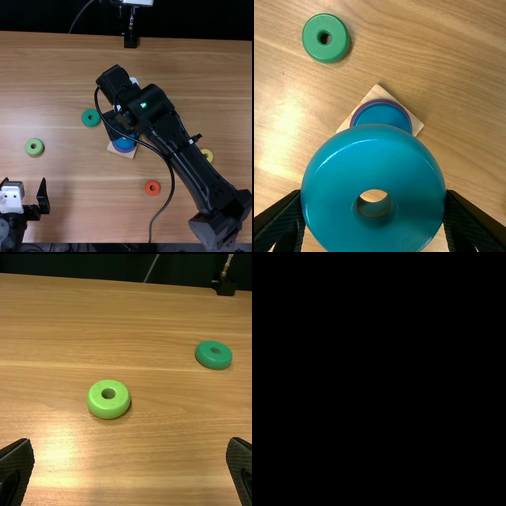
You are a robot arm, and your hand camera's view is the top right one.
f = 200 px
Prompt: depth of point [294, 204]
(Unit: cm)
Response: It's roughly 8 centimetres from the lens.

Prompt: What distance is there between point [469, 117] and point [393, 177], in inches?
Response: My estimate is 10 inches.

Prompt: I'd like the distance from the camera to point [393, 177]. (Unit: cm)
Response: I'd say 8 centimetres.

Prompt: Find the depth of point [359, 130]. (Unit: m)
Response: About 0.08 metres from the camera.

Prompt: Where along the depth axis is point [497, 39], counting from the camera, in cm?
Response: I'd say 28 centimetres.

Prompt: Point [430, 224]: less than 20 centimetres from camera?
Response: Yes

